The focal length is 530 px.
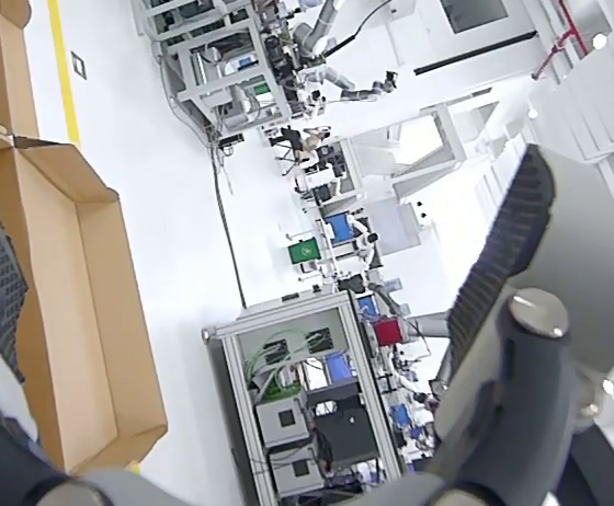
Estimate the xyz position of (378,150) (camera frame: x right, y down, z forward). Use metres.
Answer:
(0.788, -1.199, 6.108)

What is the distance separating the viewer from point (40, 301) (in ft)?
1.558

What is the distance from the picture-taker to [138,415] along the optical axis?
673mm

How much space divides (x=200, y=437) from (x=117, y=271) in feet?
7.340

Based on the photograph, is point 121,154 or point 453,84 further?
point 453,84

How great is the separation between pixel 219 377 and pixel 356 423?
0.926m

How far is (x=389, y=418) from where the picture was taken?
11.023 feet

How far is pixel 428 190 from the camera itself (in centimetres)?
618.8

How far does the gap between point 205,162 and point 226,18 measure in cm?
114.4

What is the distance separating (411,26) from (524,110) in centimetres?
167.5

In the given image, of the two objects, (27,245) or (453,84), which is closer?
(27,245)

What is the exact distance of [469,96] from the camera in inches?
232.45

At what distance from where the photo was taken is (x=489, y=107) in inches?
239.94

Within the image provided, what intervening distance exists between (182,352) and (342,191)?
3797mm

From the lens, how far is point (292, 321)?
314.9cm

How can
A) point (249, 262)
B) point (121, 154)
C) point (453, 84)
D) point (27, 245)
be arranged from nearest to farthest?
point (27, 245) < point (121, 154) < point (249, 262) < point (453, 84)

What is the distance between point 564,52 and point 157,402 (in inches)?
239.18

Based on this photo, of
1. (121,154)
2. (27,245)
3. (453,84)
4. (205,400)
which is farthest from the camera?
(453,84)

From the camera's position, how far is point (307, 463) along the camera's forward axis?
3.076 metres

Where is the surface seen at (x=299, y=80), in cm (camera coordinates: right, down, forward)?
(-9.4, -142.8, 421.6)

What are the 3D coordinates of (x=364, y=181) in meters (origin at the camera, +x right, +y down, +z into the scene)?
(0.619, -0.845, 6.169)

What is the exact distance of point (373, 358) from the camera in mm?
3280
